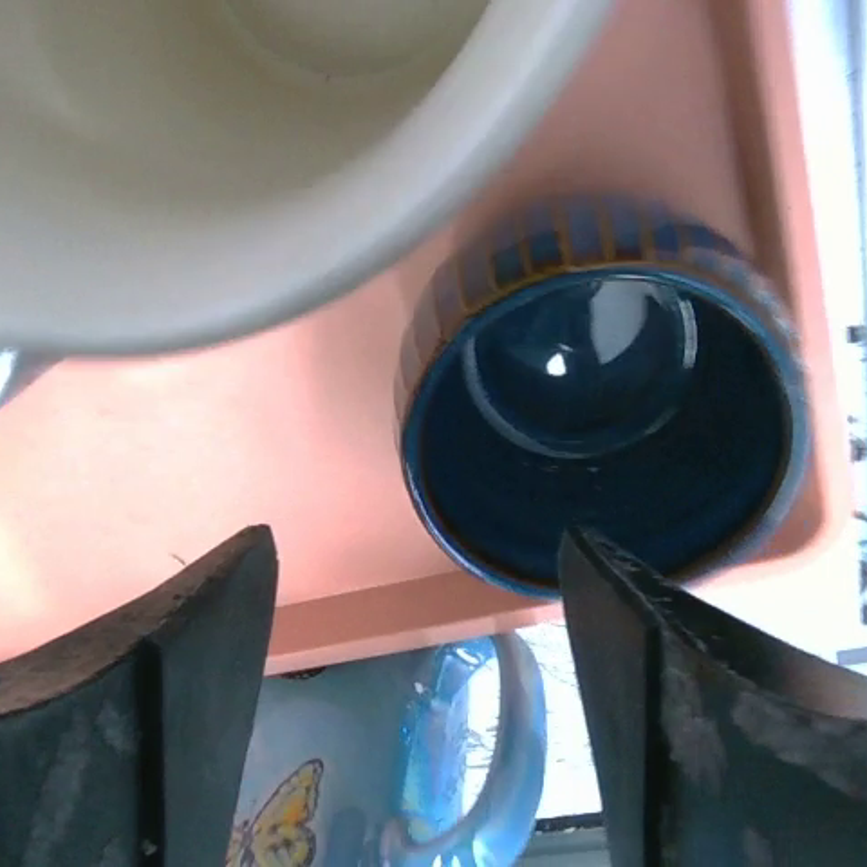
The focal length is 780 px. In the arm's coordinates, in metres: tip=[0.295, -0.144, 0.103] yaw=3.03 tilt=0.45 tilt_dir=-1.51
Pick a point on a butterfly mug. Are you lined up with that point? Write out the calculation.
Butterfly mug: pixel (363, 739)
Going straight down, the gripper lands at: (423, 504)
Gap right in the picture ≈ -0.021 m
Gap up in the picture ≈ -0.094 m
Picture right, in the arm's axes = (cos(yaw), sin(yaw)) = (cos(3.03), sin(3.03)) = (-0.994, 0.111)
Picture up, in the arm's axes = (-sin(yaw), cos(yaw)) = (-0.111, -0.994)
Move = gap right × picture right + gap up × picture up = -0.021 × (-0.994, 0.111) + (-0.094) × (-0.111, -0.994) = (0.031, 0.091) m
New position = tip + move = (0.295, -0.144) + (0.031, 0.091) = (0.326, -0.053) m
Distance to move = √(0.031² + 0.091²) = 0.096 m
Lined up (within 0.02 m)? 0.096 ≥ 0.02, so no
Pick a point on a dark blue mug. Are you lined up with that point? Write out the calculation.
Dark blue mug: pixel (602, 392)
Going straight down, the gripper lands at: (423, 504)
Gap right in the picture ≈ 0.044 m
Gap up in the picture ≈ 0.004 m
Picture right, in the arm's axes = (cos(yaw), sin(yaw)) = (cos(3.03), sin(3.03)) = (-0.994, 0.111)
Picture up, in the arm's axes = (-sin(yaw), cos(yaw)) = (-0.111, -0.994)
Move = gap right × picture right + gap up × picture up = 0.044 × (-0.994, 0.111) + 0.004 × (-0.111, -0.994) = (-0.044, 0.001) m
New position = tip + move = (0.295, -0.144) + (-0.044, 0.001) = (0.251, -0.143) m
Distance to move = √((-0.044)² + 0.001²) = 0.044 m
Lined up (within 0.02 m)? 0.044 ≥ 0.02, so no
